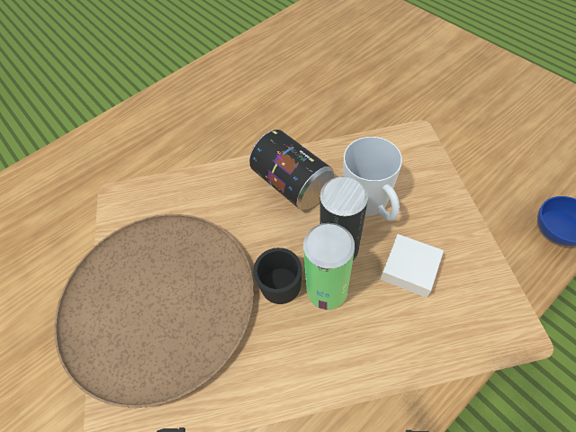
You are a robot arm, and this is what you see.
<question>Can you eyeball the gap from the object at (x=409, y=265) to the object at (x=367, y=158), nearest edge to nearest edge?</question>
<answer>1.9 cm</answer>
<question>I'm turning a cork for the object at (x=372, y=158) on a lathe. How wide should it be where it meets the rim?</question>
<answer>7.2 cm</answer>
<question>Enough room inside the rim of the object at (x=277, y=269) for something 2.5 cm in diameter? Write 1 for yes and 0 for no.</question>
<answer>1</answer>
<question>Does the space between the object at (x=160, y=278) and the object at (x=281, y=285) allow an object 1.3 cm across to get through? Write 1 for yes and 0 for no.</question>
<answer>0</answer>
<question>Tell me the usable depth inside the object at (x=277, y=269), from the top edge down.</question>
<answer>4.7 cm</answer>
